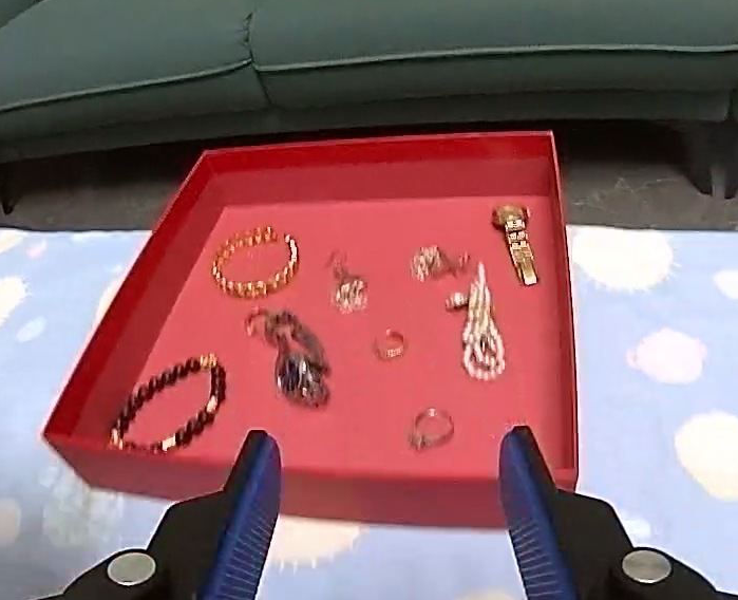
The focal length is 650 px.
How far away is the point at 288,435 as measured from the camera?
31.8cm

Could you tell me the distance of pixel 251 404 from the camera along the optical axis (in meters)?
0.34

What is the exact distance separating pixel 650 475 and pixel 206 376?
0.778 ft

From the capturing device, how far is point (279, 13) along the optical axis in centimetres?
87.0

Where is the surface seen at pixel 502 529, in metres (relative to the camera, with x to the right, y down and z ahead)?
(0.056, 0.098, 0.261)

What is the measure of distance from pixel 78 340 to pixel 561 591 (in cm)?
38.5

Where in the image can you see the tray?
(554, 316)

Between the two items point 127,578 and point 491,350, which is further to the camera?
point 491,350

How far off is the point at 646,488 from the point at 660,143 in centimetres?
98.8

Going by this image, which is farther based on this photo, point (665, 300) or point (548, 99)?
point (548, 99)

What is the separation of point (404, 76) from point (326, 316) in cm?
57.1

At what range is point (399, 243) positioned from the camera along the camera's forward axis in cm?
40.7

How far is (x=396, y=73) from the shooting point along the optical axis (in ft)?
2.77

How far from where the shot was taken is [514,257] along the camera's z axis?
0.37 metres

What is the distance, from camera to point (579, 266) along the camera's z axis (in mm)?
364

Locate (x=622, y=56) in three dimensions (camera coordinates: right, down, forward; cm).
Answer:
(32.9, -31.5, 75.8)

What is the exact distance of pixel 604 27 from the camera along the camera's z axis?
2.444ft

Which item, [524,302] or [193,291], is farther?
[193,291]
